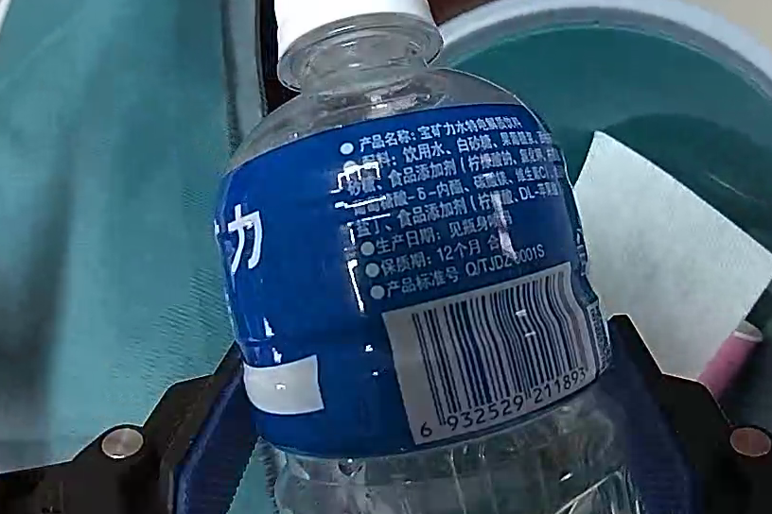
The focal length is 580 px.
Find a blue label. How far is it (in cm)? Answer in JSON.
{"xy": [412, 299], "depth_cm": 7.5}
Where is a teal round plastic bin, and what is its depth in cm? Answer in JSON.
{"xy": [660, 74], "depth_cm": 24.1}
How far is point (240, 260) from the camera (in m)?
0.084
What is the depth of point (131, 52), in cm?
23.0
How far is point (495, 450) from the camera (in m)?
0.077
